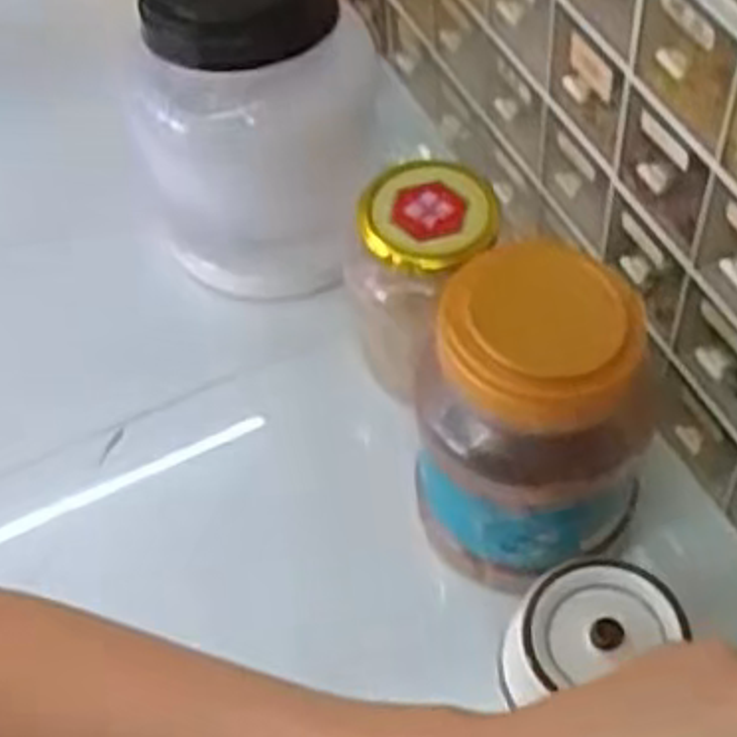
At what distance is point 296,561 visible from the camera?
0.86m

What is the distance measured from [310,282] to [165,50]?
208 millimetres

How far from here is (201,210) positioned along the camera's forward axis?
84.5 cm

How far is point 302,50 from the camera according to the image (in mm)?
739

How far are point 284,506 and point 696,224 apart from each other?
0.35 metres

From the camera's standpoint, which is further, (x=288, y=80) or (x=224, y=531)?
(x=224, y=531)

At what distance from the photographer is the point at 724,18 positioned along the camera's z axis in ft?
1.80

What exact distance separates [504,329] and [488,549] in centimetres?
16.0

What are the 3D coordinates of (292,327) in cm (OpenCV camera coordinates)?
(-5.7, -3.0, 90.6)

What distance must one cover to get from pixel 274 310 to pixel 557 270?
13.21 inches

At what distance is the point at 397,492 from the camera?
2.745 ft

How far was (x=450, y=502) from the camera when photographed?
2.266ft

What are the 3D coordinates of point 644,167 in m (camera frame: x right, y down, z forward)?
(0.149, -0.109, 0.654)

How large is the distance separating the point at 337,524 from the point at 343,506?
0.01 metres

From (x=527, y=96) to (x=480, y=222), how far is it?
128 millimetres

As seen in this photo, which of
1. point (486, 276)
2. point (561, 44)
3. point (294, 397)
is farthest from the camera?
point (294, 397)

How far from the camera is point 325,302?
0.89 m

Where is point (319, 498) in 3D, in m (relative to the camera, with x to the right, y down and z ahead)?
(-0.034, 0.090, 0.844)

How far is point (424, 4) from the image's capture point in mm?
897

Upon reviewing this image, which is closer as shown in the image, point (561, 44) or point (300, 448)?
point (561, 44)

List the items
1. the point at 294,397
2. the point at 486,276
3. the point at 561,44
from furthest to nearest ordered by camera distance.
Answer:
the point at 294,397 > the point at 561,44 > the point at 486,276

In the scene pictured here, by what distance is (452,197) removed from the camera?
0.72 meters

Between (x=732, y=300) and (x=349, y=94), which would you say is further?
(x=349, y=94)
